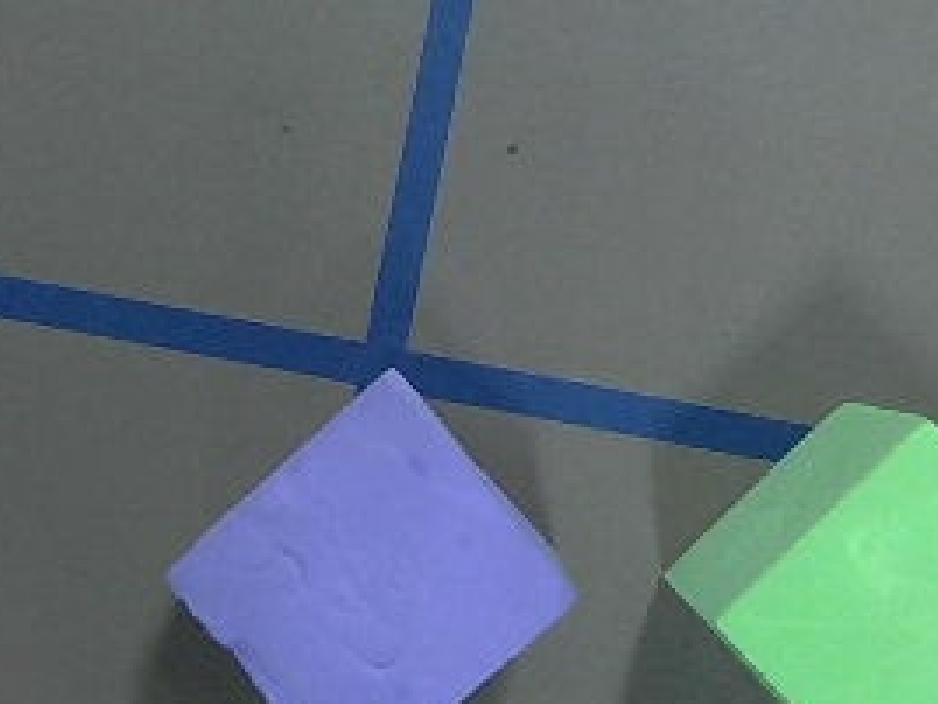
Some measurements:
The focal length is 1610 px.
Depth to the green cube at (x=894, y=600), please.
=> 32 centimetres
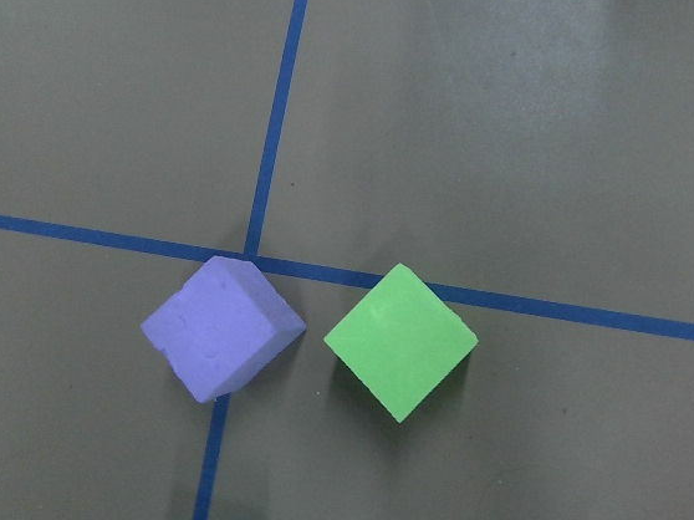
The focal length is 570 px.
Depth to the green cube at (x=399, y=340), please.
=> 31 centimetres
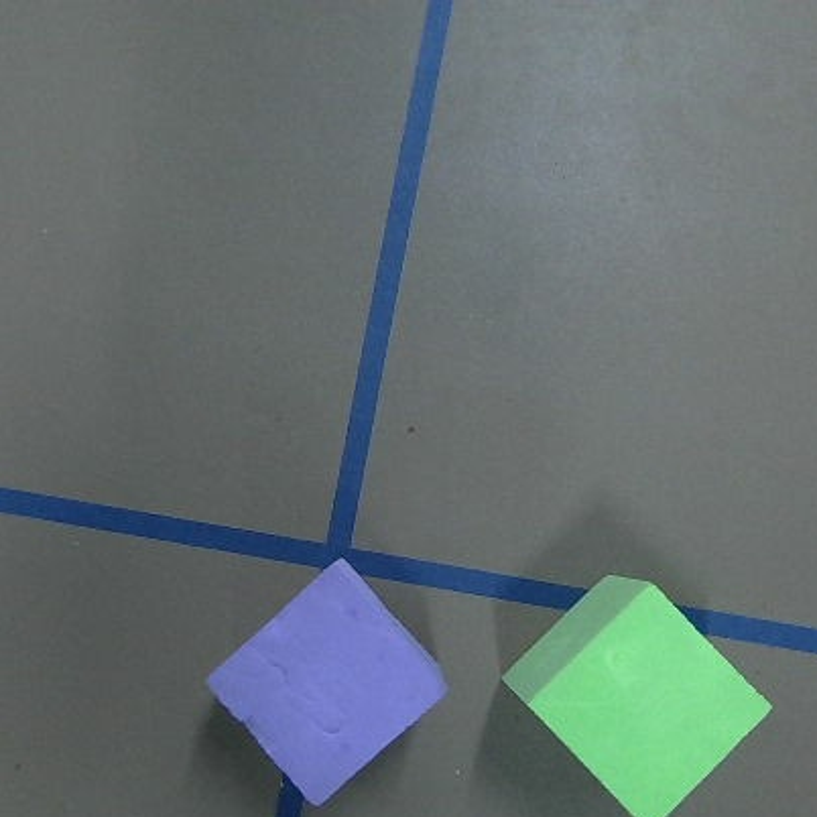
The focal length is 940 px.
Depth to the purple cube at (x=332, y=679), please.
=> 32 centimetres
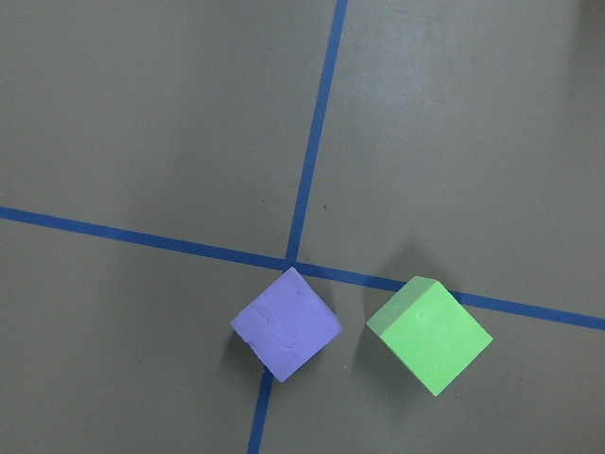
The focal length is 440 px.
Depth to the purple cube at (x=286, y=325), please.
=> 32 centimetres
